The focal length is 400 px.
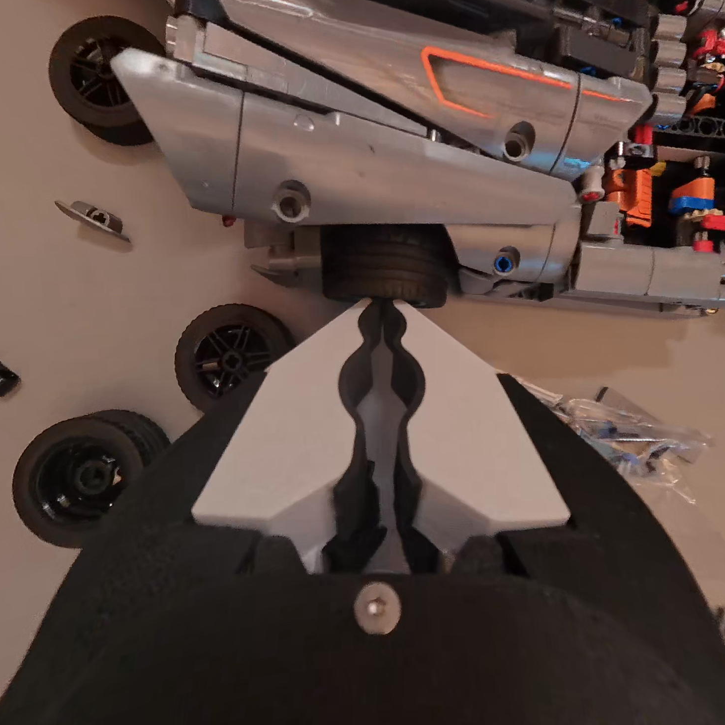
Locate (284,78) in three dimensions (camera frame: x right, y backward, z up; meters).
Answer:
(-0.016, -0.082, 0.061)

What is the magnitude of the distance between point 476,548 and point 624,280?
0.341ft

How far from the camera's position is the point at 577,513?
0.213ft

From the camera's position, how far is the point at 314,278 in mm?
161

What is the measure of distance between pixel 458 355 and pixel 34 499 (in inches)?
5.76

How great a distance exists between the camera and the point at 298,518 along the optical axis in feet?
0.224

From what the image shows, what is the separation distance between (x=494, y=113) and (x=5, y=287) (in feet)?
0.612

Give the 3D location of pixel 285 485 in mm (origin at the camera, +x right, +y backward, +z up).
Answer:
(-13, -71, -21)

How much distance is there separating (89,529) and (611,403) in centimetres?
20.1

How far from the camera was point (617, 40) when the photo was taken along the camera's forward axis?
0.307 feet

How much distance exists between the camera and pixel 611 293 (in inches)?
4.82

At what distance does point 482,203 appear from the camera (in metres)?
0.100

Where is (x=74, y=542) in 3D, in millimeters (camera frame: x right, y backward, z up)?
(-95, -143, -59)

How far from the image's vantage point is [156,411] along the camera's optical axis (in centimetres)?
16.4

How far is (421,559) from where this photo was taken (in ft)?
0.543

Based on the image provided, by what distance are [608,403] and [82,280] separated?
22.0 cm

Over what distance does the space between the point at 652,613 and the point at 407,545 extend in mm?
121

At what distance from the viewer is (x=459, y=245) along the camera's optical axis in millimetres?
112
